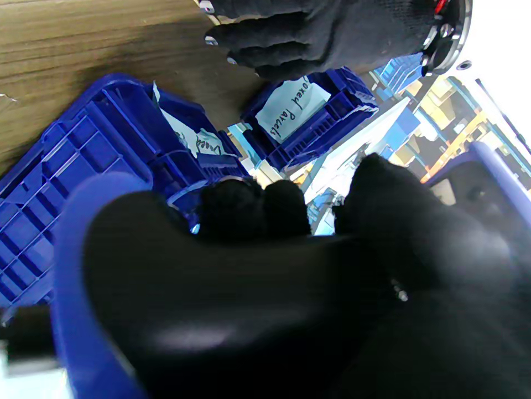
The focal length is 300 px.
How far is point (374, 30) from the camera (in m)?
0.240
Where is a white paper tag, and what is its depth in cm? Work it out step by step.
Pixel: (299, 97)
Opposite edges: (264, 129), (315, 83)
Size in pixels = sqrt((315 - 264)^2 + (129 - 83)^2) = 69 px
Physical size ≈ 12.9 cm
Distance from the camera = focal length * physical size / size in pixels = 300 * 12.9 / 69 = 56.1 cm
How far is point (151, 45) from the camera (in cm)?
30.7
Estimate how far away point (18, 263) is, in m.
0.294
